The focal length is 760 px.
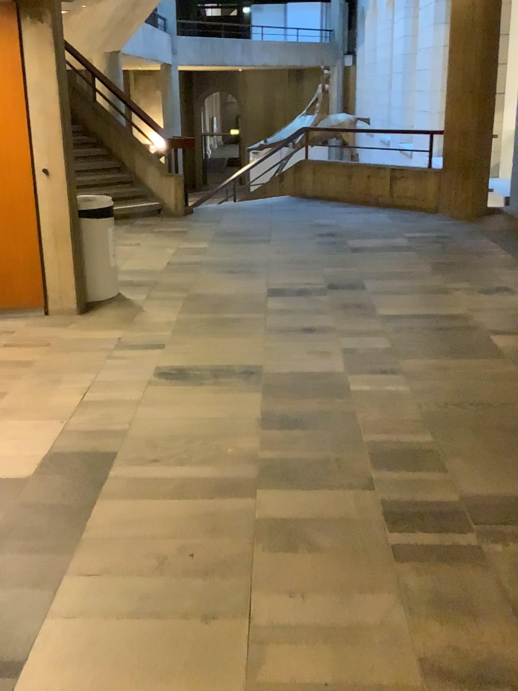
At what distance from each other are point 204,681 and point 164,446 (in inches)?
54.1

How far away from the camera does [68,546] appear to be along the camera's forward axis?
8.49 feet

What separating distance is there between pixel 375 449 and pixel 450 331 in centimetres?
168

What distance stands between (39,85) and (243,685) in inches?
155

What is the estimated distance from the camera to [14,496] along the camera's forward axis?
114 inches

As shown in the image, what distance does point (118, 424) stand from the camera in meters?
3.49

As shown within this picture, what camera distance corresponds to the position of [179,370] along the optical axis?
162 inches

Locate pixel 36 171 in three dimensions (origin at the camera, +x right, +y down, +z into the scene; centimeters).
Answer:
(-145, -113, 483)

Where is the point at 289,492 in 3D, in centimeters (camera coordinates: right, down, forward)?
(12, 55, 291)

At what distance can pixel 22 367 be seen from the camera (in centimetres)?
415

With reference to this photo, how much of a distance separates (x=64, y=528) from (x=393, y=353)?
7.45 ft

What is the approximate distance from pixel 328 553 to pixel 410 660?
0.51 meters

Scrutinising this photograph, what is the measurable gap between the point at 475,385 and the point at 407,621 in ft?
6.24

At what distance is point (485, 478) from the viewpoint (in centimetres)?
300

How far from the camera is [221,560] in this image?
250 cm

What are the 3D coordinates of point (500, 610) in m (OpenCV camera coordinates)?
(0.69, 0.76, 2.26)

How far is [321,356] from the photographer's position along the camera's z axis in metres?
4.29

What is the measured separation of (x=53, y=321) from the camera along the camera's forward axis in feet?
16.2
